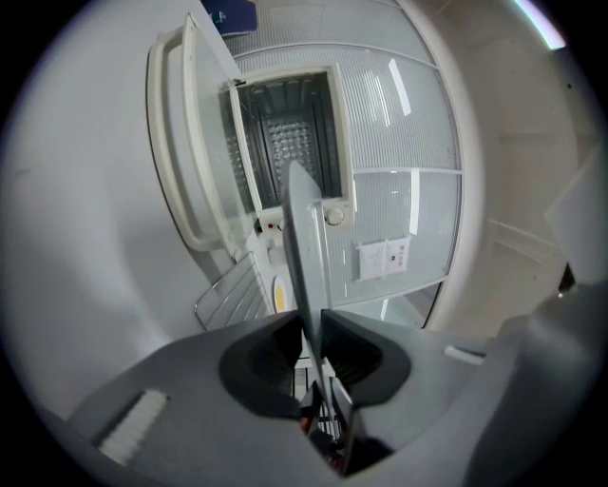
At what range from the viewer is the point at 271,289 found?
418 millimetres

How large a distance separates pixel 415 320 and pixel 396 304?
35.9cm

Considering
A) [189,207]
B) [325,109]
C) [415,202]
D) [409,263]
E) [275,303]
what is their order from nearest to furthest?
[189,207], [325,109], [275,303], [415,202], [409,263]

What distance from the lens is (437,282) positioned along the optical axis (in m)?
1.167

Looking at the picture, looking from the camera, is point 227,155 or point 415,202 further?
point 415,202

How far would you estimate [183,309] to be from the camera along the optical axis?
11.6 centimetres

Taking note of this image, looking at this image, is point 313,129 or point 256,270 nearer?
point 256,270

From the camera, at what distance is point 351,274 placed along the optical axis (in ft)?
3.596

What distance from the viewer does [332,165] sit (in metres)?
0.351

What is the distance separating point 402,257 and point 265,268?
3.671 feet

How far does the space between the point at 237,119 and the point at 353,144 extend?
0.797 meters

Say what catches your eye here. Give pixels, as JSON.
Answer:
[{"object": "tray", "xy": [305, 248]}]

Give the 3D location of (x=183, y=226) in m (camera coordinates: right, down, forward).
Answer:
(-0.131, -0.016, 0.125)

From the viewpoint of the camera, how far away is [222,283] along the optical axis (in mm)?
197

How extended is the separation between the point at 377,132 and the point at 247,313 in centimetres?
115.7

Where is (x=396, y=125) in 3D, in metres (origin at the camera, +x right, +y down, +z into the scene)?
(0.628, -0.811, 0.732)

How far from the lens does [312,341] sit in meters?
0.094

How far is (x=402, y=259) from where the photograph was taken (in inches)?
41.62
